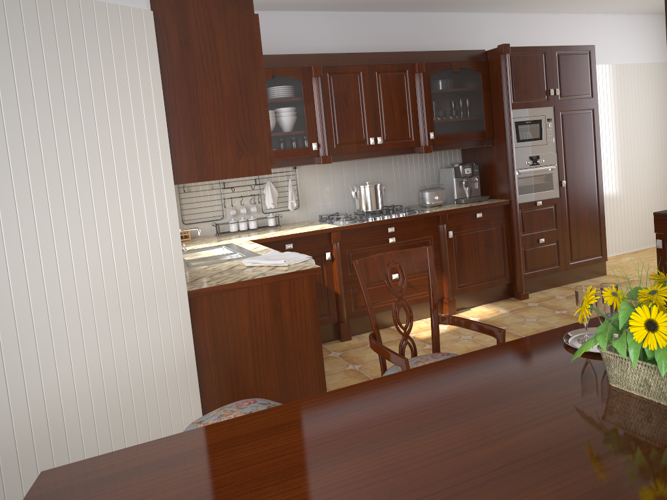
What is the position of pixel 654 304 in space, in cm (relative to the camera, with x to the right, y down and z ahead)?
(65, 11, 118)

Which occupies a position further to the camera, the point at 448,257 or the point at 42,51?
the point at 448,257

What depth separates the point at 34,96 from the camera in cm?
181

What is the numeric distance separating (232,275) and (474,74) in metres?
2.88

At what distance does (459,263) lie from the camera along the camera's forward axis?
4.50m

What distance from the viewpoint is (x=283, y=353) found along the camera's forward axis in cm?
263

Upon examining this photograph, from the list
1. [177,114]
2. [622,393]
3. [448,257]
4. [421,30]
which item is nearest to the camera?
[622,393]

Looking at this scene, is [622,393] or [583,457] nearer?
[583,457]

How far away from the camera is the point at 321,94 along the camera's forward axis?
3.98 meters

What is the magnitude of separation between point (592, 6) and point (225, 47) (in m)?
4.26

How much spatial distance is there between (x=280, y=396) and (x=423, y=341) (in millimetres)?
1553

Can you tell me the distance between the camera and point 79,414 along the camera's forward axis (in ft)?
6.53

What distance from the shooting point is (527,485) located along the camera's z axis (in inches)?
38.0

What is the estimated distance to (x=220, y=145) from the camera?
95.4 inches

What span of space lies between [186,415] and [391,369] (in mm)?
914

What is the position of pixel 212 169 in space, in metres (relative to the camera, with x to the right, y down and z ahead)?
(-0.51, -0.34, 2.42)

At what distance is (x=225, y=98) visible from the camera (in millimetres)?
2410

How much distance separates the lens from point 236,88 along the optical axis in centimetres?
242

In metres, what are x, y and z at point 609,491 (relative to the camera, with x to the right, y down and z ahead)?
(0.43, 0.37, 0.93)

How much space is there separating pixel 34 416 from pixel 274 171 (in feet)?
9.29

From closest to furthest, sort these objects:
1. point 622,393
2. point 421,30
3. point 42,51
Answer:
point 622,393 → point 42,51 → point 421,30

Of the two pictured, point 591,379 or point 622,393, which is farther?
point 591,379

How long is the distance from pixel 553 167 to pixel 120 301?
12.5 feet
